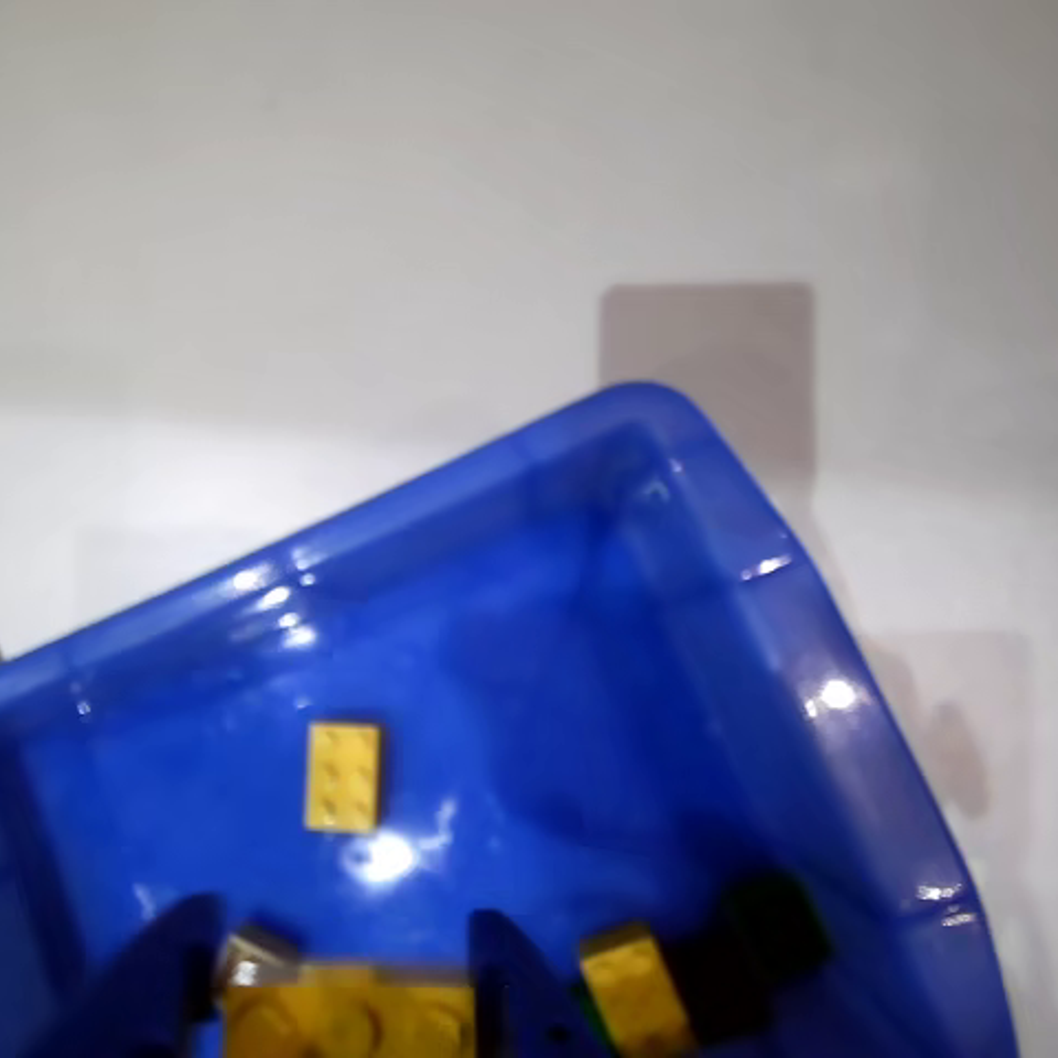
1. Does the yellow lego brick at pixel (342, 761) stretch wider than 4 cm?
no
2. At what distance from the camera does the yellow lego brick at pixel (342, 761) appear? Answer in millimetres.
The depth is 190 mm.
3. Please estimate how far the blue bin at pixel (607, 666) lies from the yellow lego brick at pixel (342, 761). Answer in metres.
Roughly 0.070 m.
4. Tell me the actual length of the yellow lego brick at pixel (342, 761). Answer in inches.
Roughly 1.0 in.
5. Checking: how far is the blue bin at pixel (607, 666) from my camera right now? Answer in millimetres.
Roughly 189 mm.
